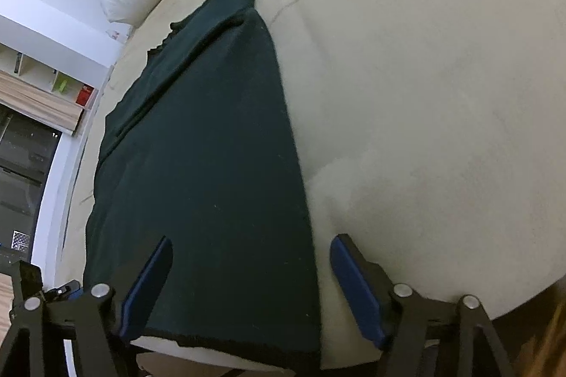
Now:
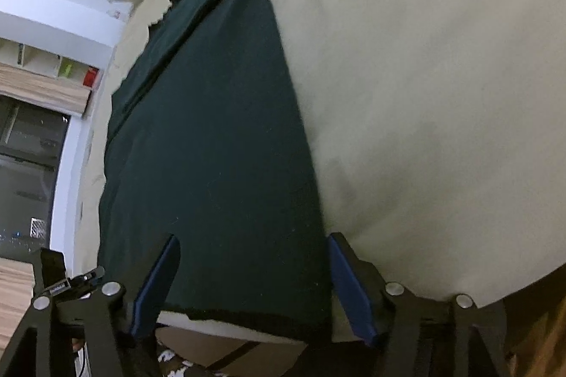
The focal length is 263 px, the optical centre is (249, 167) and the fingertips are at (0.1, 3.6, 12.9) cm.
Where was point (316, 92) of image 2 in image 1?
[314, 134]
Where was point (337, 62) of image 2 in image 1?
[335, 106]
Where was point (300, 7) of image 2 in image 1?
[302, 48]
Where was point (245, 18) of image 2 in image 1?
[247, 53]
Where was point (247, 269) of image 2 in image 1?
[239, 298]
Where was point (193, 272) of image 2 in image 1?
[183, 300]
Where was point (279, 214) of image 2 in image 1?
[273, 246]
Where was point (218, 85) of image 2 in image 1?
[216, 118]
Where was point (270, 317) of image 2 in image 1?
[259, 346]
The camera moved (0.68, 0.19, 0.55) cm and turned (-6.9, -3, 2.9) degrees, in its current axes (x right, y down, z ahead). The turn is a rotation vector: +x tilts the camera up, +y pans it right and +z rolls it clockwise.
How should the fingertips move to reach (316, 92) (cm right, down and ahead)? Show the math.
In image 1: (314, 134)
Lens distortion: too large to triangulate
Depth ≈ 13.3 cm
Right of the camera ≈ 3.6 cm
Down from the camera ≈ -4.0 cm
Offset = (right, down, depth) − fingertips = (3.6, -4.0, 13.3) − (0.1, 3.6, 12.9) = (3.5, -7.6, 0.4) cm
Would the fingertips close on that exact spot? no
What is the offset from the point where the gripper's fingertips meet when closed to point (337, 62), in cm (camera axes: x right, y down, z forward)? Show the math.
In image 1: (335, 106)
Lens distortion: too large to triangulate
Depth ≈ 12.5 cm
Right of the camera ≈ 4.6 cm
Down from the camera ≈ -5.5 cm
Offset = (right, down, depth) − fingertips = (4.6, -5.5, 12.5) − (0.1, 3.6, 12.9) = (4.5, -9.1, -0.4) cm
Would the fingertips close on that exact spot? no
